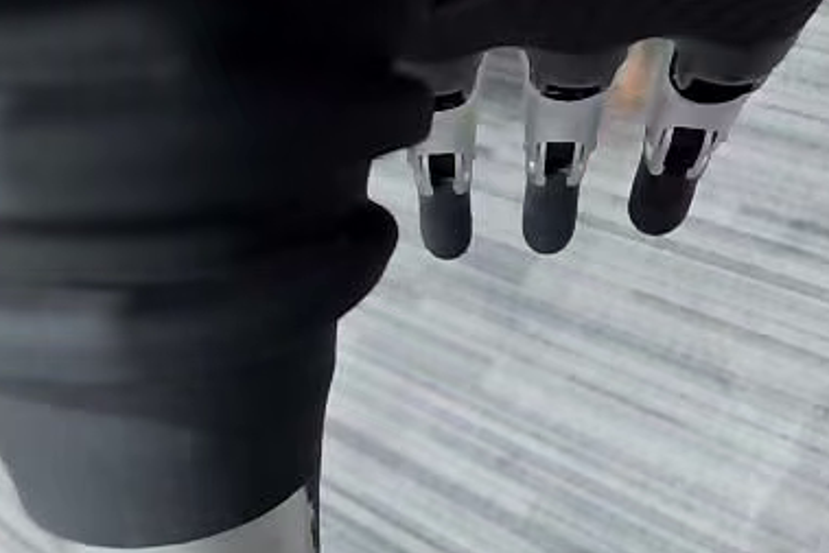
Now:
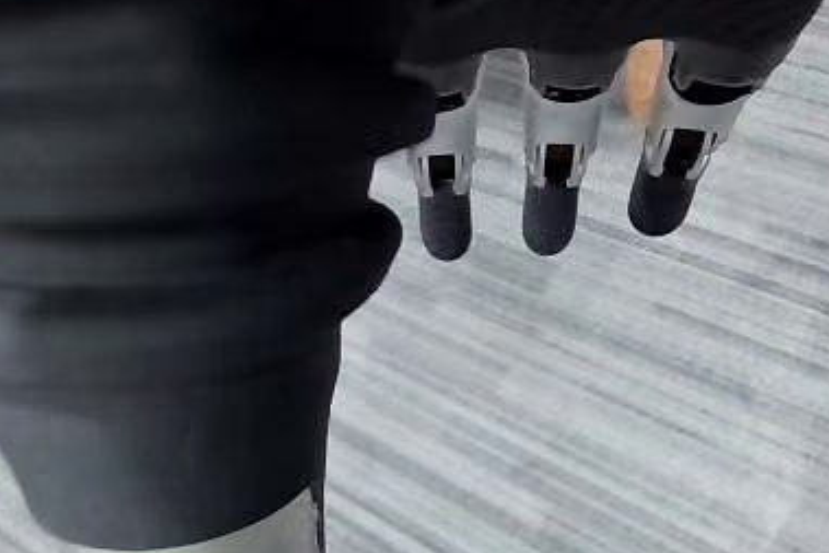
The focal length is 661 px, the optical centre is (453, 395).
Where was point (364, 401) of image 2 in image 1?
[354, 397]
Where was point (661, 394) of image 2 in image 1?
[641, 382]
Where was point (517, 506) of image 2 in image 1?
[504, 497]
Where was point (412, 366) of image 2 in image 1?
[399, 363]
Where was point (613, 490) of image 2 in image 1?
[597, 478]
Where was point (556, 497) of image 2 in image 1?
[542, 487]
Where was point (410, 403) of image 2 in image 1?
[398, 399]
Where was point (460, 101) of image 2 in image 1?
on the gripper
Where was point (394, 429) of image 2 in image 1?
[384, 426]
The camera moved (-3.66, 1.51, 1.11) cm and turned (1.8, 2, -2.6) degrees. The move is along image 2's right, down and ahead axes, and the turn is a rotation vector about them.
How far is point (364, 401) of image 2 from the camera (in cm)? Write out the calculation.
In image 1: (354, 397)
Lens distortion: small
Without the rotation = (354, 397) rotated by (-1.8, -2, 2.6) degrees = (330, 413)
Shift in x = 330 - 364 = -34 px
Pixels from centre = 330 - 453 = -123 px
Depth = (focal length * move right - pixels from centre * move ahead) / shift = (661 * (-3.66) - (-123) * 1.11) / (-34) = (-2419.26 - (-136.53)) / (-34) = -2282.73 / (-34) = 67.1 cm
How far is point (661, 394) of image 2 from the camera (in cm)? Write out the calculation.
In image 1: (641, 382)
Lens distortion: small
Without the rotation = (641, 382) rotated by (-1.8, -2, 2.6) degrees = (616, 411)
Shift in x = 616 - 661 = -45 px
Pixels from centre = 616 - 453 = 163 px
Depth = (focal length * move right - pixels from centre * move ahead) / shift = (661 * (-3.66) - 163 * 1.11) / (-45) = (-2419.26 - 180.93) / (-45) = -2600.19 / (-45) = 57.8 cm
